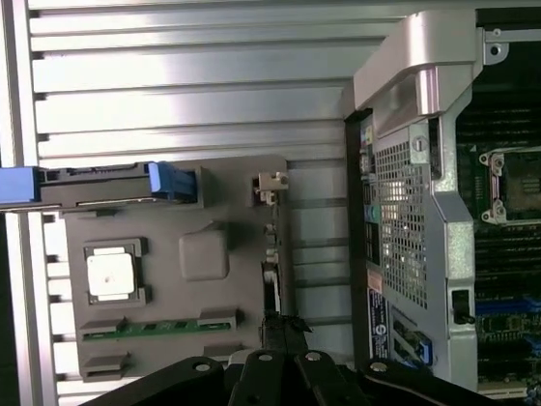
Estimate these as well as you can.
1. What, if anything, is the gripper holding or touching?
I can't tell for sure; nothing is clearly held.
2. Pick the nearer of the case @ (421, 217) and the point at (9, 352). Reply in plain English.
the case @ (421, 217)
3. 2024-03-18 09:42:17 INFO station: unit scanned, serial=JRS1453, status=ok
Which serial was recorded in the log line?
JRS1453
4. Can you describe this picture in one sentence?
A black gripper is seen over a ridged metal surface, with a grey plate holding computer-like parts on the left and an open metal computer case on the right.
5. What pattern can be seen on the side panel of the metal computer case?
It has a grid of small ventilation holes.
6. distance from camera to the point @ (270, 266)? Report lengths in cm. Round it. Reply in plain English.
Roughly 31 cm.
